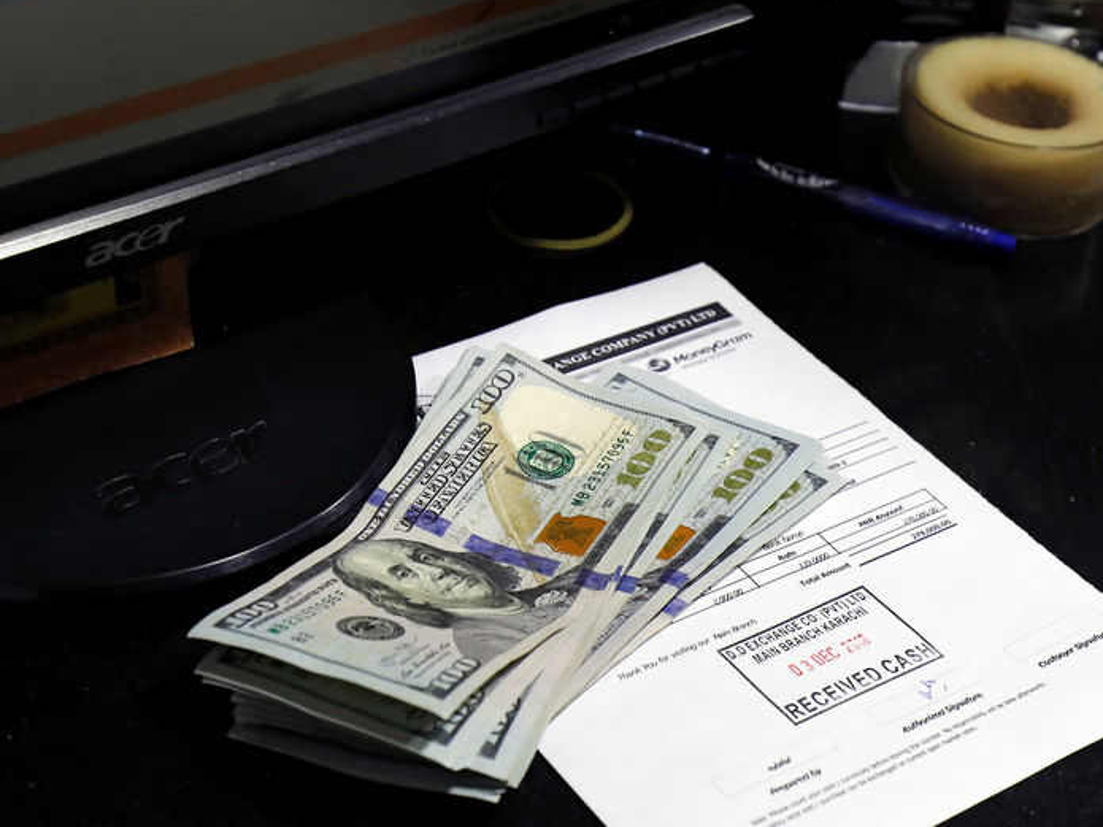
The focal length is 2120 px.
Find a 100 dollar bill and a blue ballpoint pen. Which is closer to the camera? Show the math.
100 dollar bill: at (472, 537), depth ≈ 58.2 cm
Blue ballpoint pen: at (838, 192), depth ≈ 72.7 cm
Compare the depths: 58.2 < 72.7
Closer: 100 dollar bill
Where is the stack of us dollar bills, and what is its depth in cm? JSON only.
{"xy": [505, 570], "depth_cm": 57.3}
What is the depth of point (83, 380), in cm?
61.7
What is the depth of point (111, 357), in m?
0.623
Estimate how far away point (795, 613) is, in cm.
57.5
